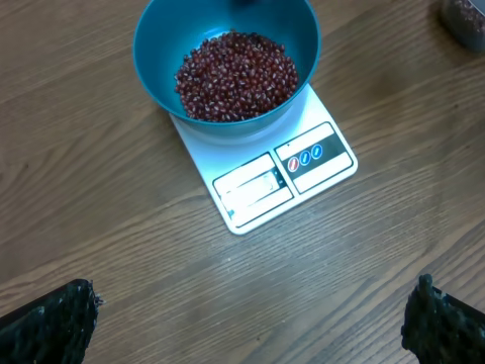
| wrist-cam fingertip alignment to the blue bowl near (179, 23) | 78mm to the left / 71mm up. |
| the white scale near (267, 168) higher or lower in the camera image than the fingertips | Higher. |
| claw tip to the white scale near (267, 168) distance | 254mm. |
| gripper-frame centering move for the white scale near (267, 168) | 12mm to the right / 66mm down. |
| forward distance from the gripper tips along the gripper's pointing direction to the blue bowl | 302mm. |
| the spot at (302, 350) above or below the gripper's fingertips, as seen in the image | Below. |
